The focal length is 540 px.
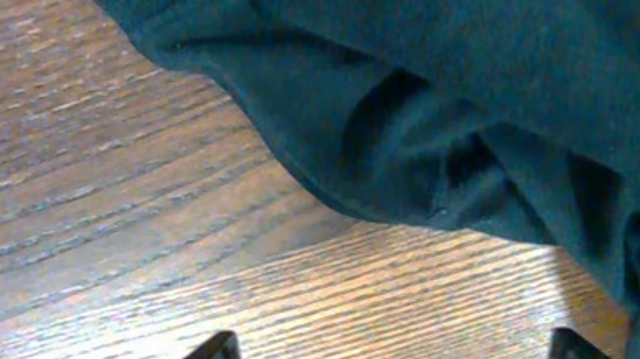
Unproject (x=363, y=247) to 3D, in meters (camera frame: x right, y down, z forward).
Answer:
(0.011, 0.016, 0.126)

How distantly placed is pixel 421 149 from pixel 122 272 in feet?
0.24

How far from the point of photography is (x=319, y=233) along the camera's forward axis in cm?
12.6

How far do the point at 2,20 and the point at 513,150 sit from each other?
4.45 inches

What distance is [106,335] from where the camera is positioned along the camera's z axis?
5.29 inches

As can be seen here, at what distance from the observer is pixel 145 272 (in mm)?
131

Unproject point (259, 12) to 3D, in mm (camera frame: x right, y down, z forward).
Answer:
(-12, -35, 115)

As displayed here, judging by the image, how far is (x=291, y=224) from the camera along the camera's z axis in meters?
0.13

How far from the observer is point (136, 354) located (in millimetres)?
135

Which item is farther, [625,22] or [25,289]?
[25,289]

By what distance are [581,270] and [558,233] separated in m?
0.01

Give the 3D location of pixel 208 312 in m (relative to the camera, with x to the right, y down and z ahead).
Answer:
(-0.026, 0.031, 0.132)

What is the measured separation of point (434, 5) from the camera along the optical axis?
113 millimetres

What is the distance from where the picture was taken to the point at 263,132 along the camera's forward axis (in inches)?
4.72

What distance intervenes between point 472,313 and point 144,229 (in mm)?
79

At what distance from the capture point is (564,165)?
11.7cm

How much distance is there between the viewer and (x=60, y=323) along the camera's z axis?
134mm

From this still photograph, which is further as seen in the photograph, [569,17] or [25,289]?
[25,289]

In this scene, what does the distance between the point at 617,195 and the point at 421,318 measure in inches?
2.18
